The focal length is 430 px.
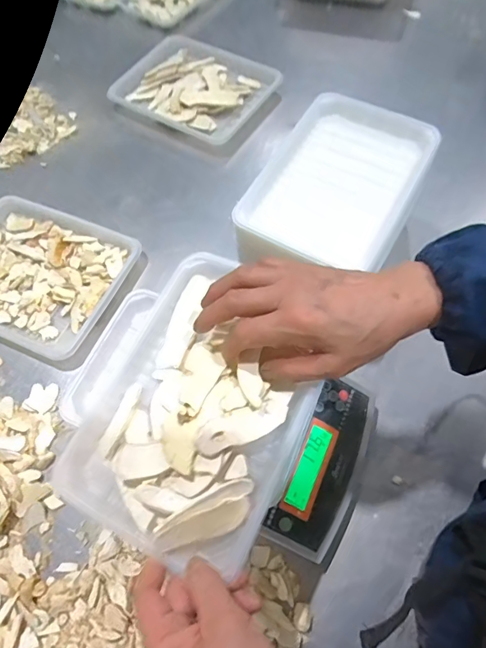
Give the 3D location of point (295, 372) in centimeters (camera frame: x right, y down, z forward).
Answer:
(3.8, 3.5, 31.4)

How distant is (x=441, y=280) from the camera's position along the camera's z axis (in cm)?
29.1

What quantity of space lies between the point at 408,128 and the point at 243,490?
0.462 meters

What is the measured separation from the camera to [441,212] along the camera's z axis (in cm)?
67.1

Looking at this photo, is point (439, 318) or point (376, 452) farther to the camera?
point (376, 452)

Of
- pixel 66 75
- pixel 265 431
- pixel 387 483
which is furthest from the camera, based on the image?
pixel 66 75

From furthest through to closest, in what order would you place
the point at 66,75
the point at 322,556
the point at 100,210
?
1. the point at 66,75
2. the point at 100,210
3. the point at 322,556

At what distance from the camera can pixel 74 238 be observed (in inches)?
25.05

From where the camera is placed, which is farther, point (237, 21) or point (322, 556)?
point (237, 21)

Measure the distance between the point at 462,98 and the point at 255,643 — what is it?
83.7 centimetres

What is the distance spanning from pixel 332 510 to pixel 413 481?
10.5cm

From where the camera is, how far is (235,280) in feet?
1.042

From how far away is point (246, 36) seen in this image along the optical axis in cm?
91.5

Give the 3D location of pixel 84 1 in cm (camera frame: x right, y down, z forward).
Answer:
(-33.3, -67.7, 91.1)

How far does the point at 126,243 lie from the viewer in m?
0.630

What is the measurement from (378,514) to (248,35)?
0.939 meters

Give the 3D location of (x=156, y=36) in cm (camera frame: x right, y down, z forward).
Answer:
(-17.2, -57.0, 86.0)

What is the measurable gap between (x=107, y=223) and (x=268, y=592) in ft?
1.738

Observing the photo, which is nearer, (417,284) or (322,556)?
(417,284)

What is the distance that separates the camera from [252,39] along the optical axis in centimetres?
91.7

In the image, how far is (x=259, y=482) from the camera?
1.080ft

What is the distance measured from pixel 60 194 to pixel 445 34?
782 millimetres

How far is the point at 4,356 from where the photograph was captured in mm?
580
